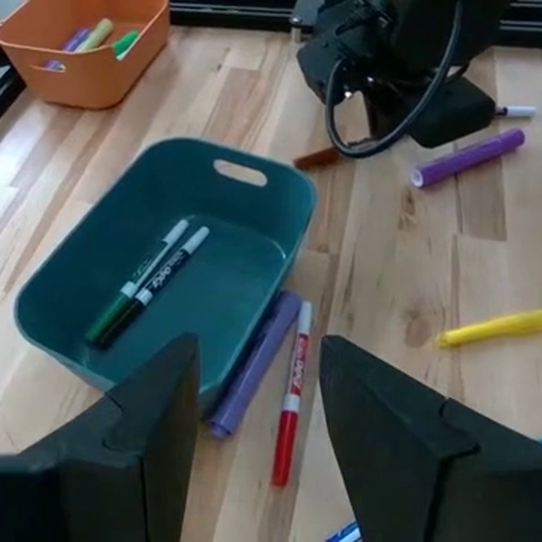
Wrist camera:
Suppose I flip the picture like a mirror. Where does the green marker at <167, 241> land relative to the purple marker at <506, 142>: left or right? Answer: right
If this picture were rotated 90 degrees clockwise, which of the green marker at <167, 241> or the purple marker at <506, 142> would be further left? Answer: the green marker
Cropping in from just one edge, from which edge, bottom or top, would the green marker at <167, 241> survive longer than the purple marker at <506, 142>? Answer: top
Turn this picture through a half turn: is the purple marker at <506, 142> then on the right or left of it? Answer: left
